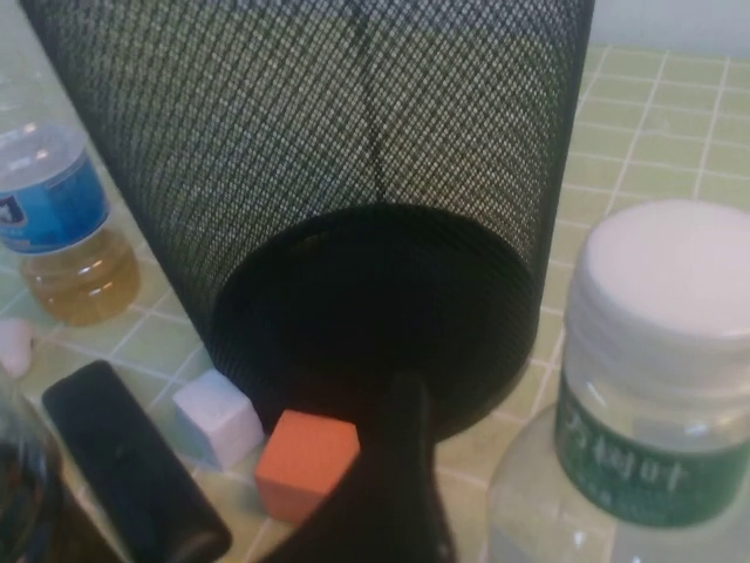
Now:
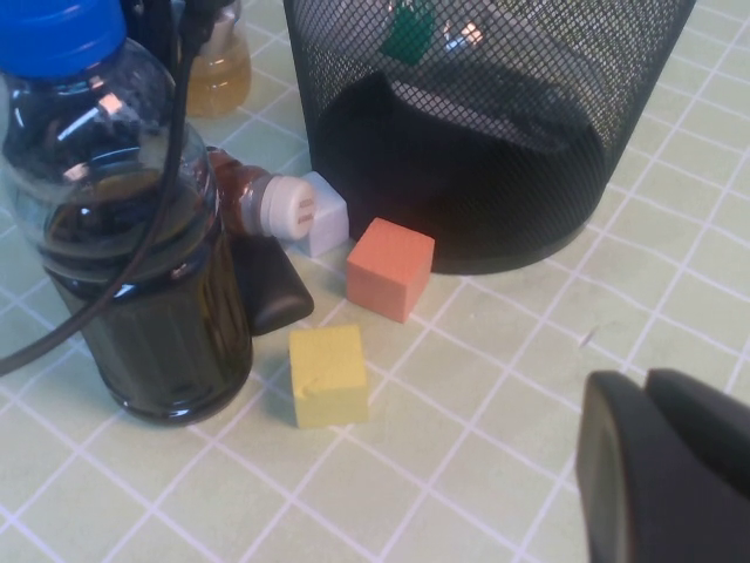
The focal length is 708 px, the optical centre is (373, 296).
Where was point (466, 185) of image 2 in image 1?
[375, 359]
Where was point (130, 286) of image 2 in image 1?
out of view
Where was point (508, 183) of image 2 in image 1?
[421, 346]
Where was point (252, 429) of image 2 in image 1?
out of view
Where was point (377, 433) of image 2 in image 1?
out of view
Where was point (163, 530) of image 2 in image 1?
out of view
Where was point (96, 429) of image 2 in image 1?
out of view
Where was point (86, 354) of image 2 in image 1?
out of view
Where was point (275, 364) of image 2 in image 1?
out of view
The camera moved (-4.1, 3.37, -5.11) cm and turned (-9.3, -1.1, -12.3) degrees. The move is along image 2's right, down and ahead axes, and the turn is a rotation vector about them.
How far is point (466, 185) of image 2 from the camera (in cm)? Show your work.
Same point in image 1: (375, 359)
Lens distortion: small
Without the rotation = (375, 359) rotated by (9.3, 1.1, 12.3) degrees = (387, 245)
Shift in x = 387 - 466 = -79 px
Pixels from centre = 387 - 373 = 14 px
Depth = (focal length · move right - pixels from centre · move ahead) / shift = (708 · (-4.1) - 14 · (-5.11)) / (-79) = (-2902.8 - (-71.54)) / (-79) = -2831.26 / (-79) = 35.8 cm
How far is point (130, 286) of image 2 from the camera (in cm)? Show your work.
Same point in image 1: out of view, so can't triangulate
Estimated depth ≈ 26.2 cm
